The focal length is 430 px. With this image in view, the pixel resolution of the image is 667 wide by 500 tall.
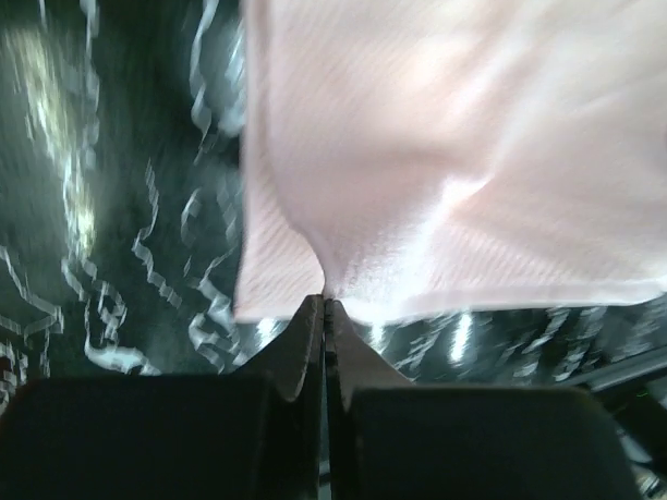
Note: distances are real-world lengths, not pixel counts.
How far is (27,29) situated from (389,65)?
0.484ft

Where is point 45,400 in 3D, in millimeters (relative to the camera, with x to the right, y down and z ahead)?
(-23, 12, 33)

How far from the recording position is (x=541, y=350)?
0.418 metres

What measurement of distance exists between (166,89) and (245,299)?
0.123 m

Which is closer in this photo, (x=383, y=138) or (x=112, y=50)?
(x=112, y=50)

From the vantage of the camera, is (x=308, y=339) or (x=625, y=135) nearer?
(x=308, y=339)

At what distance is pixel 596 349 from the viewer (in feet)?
1.524

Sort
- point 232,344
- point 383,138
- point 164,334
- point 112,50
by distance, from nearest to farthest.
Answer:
point 112,50, point 383,138, point 164,334, point 232,344

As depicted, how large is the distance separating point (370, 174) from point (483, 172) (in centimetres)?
7.4

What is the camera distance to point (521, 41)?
0.218m

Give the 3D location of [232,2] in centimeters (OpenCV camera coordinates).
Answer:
(-4.1, -10.1, 17.1)

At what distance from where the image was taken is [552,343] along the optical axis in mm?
420

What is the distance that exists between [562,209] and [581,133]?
5.5 centimetres

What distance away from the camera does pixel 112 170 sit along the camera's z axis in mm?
188

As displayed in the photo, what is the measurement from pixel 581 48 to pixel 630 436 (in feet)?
1.638

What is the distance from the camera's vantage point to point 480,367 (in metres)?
0.393

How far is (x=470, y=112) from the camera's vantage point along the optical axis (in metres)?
0.231

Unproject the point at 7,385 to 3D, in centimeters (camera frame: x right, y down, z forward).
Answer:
(-17.4, 7.2, 22.3)

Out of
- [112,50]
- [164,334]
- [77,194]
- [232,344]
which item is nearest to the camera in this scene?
[112,50]

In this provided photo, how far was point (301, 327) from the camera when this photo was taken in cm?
10.8

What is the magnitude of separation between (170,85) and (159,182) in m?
0.045

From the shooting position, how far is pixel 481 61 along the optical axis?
0.217 m

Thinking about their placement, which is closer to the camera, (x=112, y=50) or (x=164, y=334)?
(x=112, y=50)
